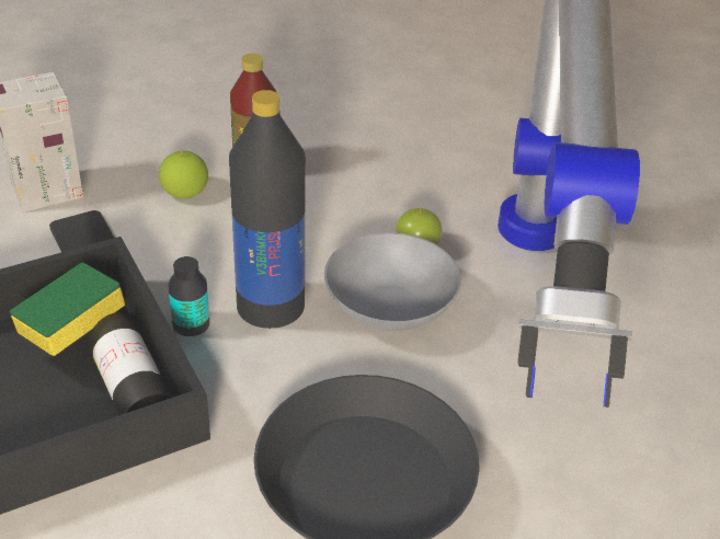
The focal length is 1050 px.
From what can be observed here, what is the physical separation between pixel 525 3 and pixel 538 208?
0.744 meters

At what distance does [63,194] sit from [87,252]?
0.220 meters

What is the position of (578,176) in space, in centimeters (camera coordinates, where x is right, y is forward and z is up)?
(21.3, 102.9, 9.0)

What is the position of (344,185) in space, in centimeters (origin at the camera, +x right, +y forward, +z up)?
(-2.3, 156.7, 12.5)

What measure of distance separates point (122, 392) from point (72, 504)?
13.0cm

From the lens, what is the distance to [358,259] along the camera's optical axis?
54.90 inches

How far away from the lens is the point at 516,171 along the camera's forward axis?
1.400 meters

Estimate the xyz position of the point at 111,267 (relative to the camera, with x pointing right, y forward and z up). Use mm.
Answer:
(-318, 1349, 2)

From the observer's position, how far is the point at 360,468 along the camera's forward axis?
116.2 centimetres

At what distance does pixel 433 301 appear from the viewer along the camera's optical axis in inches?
53.64

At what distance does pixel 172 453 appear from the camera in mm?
1174

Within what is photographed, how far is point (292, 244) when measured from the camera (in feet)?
4.121

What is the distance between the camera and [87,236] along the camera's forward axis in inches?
56.79

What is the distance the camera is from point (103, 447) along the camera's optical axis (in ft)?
3.660

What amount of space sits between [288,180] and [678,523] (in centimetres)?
56.6

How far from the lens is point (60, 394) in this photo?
122.9 cm

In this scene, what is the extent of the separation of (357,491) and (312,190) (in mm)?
553
